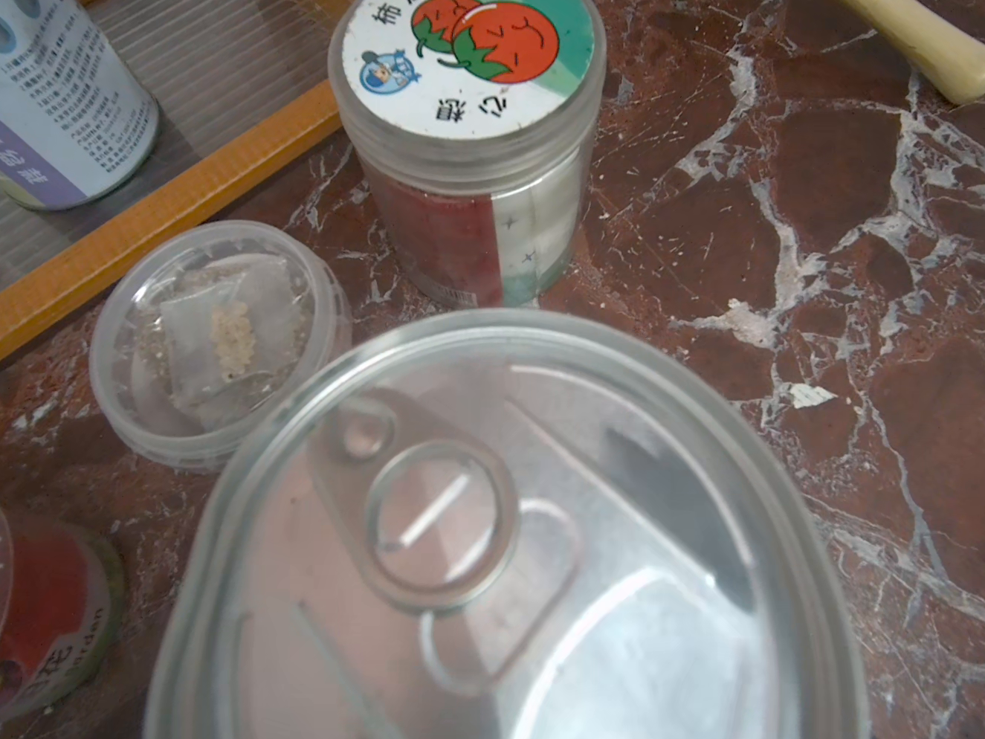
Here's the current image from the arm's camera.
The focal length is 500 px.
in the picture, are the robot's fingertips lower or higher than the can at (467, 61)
lower
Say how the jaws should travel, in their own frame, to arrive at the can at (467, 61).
0.010m to the left, 0.091m up, 0.103m forward
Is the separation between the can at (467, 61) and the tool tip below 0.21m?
yes
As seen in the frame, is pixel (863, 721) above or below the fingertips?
below
